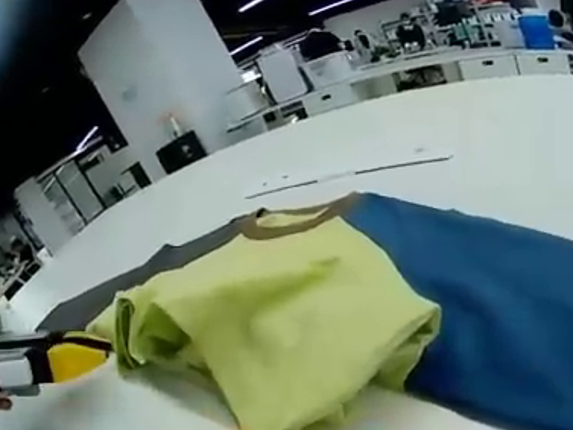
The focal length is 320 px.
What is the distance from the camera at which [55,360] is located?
0.585 ft

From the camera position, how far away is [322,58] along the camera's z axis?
83.31 inches

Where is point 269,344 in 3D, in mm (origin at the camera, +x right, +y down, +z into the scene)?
(-7, 57, 134)

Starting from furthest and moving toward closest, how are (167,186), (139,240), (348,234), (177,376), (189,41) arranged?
(189,41) → (167,186) → (139,240) → (348,234) → (177,376)

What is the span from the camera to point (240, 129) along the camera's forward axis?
2863 millimetres

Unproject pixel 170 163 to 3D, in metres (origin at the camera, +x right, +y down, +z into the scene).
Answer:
(-1.015, -0.495, 2.725)

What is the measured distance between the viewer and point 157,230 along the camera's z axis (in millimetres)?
575

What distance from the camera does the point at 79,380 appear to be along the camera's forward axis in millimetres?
226

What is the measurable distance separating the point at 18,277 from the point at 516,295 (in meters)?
5.564

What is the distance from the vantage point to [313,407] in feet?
0.320

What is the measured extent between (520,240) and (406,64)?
100.04 inches

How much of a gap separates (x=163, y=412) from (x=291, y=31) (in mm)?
6854

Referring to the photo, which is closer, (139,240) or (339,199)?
(339,199)

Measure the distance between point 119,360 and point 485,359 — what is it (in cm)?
24.8

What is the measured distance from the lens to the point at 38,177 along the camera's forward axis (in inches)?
186.28

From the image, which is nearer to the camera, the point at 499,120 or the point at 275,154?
the point at 499,120

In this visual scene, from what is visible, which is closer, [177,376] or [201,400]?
[201,400]

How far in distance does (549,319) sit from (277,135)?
88.6 cm

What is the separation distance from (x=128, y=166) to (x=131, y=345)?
140.80 inches

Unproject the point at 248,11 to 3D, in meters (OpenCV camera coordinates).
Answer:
(-0.576, -3.500, 4.603)

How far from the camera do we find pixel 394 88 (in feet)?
13.601

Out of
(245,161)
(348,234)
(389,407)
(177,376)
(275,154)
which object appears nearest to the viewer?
(389,407)

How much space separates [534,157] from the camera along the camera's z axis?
251mm
